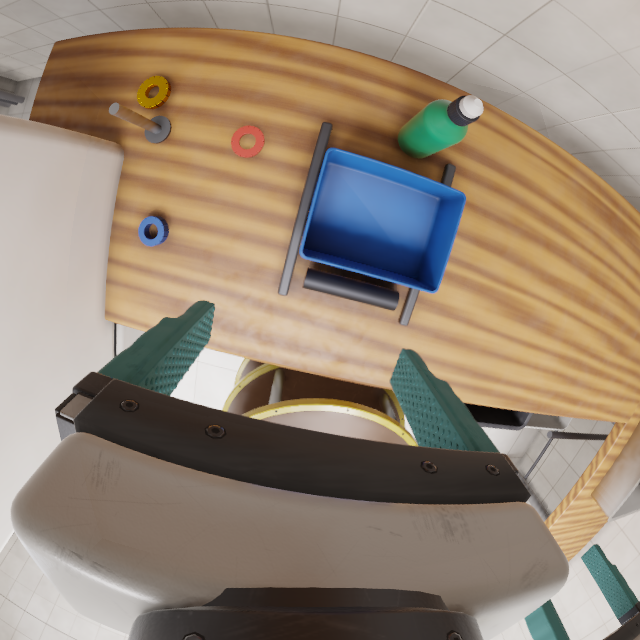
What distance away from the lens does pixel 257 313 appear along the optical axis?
564 millimetres

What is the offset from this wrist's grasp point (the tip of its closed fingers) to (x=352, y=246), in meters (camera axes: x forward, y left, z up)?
(0.307, -0.059, 0.129)

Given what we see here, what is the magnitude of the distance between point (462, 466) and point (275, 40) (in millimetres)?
628

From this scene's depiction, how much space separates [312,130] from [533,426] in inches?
54.40

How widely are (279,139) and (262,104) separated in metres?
0.07

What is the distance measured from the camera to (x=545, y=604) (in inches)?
5.57

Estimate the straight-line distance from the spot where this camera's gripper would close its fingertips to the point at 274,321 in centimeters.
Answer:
39.2

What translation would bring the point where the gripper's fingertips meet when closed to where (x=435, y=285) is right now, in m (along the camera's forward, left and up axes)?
(0.251, -0.171, 0.063)

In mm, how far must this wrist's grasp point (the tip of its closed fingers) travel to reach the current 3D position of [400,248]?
362

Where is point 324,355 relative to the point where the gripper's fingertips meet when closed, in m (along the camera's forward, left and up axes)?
(0.409, -0.016, -0.051)

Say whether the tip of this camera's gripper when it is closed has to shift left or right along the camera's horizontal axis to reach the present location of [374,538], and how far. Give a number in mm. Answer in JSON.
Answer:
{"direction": "right", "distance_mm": 17}

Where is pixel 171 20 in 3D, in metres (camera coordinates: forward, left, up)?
(0.669, 0.501, 1.010)

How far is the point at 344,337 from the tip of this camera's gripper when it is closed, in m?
0.40

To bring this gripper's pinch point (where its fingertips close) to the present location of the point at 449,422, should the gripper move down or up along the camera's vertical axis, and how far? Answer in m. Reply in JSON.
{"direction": "down", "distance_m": 0.026}

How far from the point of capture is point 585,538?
1014mm

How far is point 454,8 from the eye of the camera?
17.46 inches

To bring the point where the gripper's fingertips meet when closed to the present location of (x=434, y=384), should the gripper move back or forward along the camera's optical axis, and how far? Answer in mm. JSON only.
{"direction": "back", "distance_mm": 40}

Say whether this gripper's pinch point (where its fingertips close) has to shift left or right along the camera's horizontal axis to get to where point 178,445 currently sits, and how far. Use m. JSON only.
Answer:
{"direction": "left", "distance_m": 0.020}

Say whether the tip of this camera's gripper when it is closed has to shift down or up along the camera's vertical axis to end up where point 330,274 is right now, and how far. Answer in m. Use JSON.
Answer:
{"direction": "up", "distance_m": 0.089}

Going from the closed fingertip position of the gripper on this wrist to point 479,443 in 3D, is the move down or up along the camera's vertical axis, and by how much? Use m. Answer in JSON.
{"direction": "down", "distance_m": 0.031}
